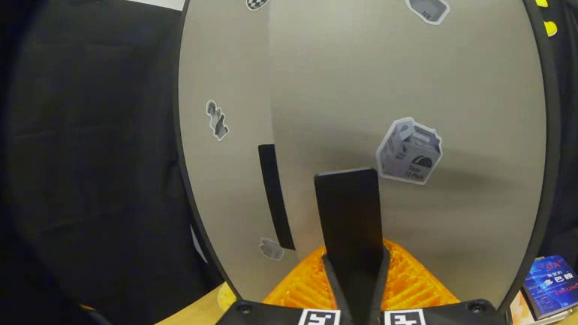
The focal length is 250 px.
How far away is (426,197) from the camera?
162mm

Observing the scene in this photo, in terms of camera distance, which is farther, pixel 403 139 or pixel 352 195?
pixel 403 139

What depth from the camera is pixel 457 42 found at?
131 mm

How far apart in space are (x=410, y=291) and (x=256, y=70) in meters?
0.30

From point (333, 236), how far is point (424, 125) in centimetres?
10.8

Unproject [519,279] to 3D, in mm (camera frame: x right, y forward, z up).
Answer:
(276, 169, -194)

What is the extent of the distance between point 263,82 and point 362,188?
0.23 meters

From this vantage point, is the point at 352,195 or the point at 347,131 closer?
the point at 352,195

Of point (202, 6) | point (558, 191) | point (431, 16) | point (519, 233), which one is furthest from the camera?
point (558, 191)

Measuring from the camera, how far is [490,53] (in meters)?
0.13

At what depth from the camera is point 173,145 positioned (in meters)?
1.14

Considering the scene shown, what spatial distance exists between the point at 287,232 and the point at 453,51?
29.4 centimetres

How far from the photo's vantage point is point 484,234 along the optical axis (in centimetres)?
15.9

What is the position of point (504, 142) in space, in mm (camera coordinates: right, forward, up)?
(173, 139, 15)

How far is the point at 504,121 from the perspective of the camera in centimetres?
13.5

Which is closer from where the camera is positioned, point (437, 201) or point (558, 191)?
point (437, 201)

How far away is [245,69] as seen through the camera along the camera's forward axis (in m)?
0.29

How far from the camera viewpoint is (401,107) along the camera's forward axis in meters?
0.15

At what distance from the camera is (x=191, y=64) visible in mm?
356

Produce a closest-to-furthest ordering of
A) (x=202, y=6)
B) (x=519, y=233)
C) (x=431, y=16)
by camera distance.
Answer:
(x=431, y=16) < (x=519, y=233) < (x=202, y=6)

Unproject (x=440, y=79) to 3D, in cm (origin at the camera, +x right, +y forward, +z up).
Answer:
(10.7, 14.0, 6.9)

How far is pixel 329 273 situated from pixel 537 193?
0.22 meters

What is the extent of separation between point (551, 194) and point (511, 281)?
0.15 m
